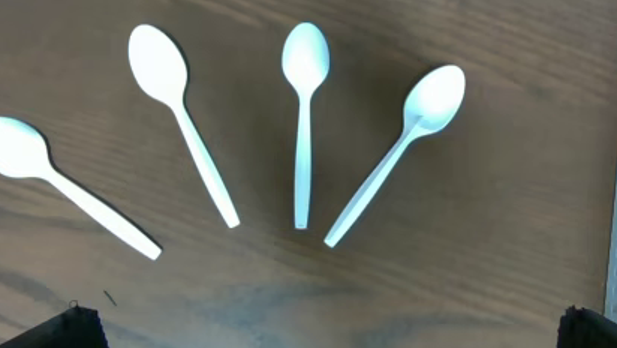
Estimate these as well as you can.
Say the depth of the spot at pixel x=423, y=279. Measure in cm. Roughly 34.5 centimeters.
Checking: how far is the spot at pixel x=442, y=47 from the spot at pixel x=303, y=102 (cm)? Looks like 12.6 centimeters.
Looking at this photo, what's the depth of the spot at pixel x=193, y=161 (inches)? Looks like 14.2 inches.
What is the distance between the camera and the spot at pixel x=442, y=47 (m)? It's roughly 0.394 meters from the lens.
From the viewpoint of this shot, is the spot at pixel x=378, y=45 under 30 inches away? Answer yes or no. yes
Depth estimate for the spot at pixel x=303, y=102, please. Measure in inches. Approximately 14.7 inches.
